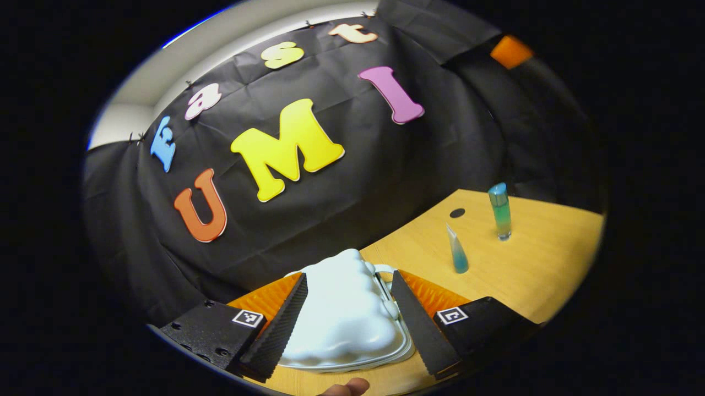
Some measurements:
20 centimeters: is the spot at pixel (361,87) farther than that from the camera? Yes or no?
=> Yes.
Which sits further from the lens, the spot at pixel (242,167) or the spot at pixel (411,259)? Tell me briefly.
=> The spot at pixel (242,167), by depth.
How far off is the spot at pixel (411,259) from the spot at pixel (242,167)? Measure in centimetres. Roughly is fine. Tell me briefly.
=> About 61 centimeters, straight-line.
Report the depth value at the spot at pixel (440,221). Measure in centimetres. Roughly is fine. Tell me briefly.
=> 50 centimeters or so.
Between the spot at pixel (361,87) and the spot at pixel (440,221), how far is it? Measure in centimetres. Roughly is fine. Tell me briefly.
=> 58 centimeters
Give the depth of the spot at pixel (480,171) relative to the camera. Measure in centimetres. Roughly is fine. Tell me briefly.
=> 55 centimeters.
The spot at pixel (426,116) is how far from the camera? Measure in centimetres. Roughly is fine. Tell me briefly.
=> 51 centimeters.
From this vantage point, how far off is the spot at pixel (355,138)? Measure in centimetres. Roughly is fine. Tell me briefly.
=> Somewhere near 50 centimeters.
